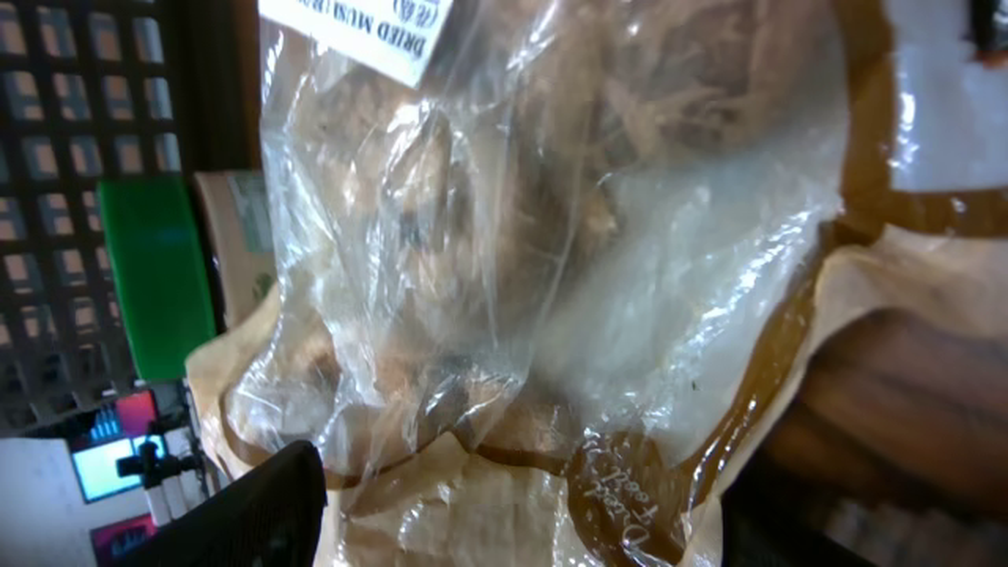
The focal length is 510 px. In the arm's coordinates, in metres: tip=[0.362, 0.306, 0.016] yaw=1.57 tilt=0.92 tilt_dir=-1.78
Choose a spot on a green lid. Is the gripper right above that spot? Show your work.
Green lid: pixel (151, 237)
Where the gripper would land: (562, 438)
Error right in the picture: about -0.124 m
Error up in the picture: about 0.030 m
Picture right, in the arm's axes = (cos(yaw), sin(yaw)) = (cos(1.57), sin(1.57)) = (0.001, 1.000)
Picture up, in the arm's axes = (-sin(yaw), cos(yaw)) = (-1.000, 0.001)
Move = error right * picture right + error up * picture up = -0.124 * (0.001, 1.000) + 0.030 * (-1.000, 0.001) = (-0.030, -0.124) m
Goal = tip + move = (0.362, 0.306) + (-0.030, -0.124) = (0.332, 0.182) m
Length of the move = sqrt((-0.030)^2 + (-0.124)^2) = 0.128 m
Lined up (within 0.02 m)? 0.128 >= 0.02, so no
